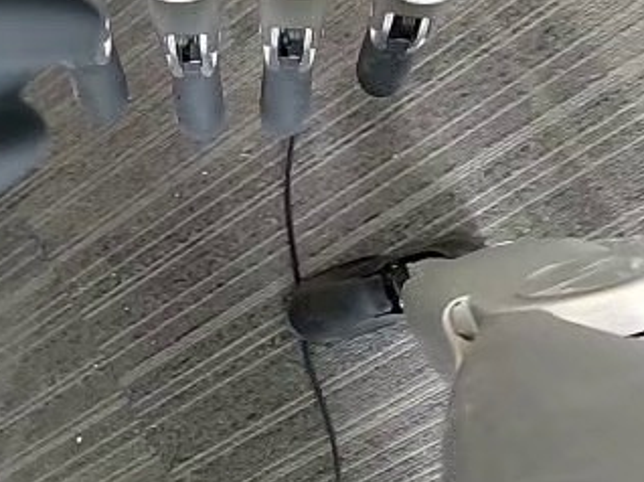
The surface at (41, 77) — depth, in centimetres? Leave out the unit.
59.2
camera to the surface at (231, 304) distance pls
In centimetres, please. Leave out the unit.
60.7
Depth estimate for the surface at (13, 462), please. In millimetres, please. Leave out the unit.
642
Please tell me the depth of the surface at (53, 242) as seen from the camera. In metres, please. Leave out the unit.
0.610
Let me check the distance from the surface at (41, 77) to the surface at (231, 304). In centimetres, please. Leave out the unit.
29.2
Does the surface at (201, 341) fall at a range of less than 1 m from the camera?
yes
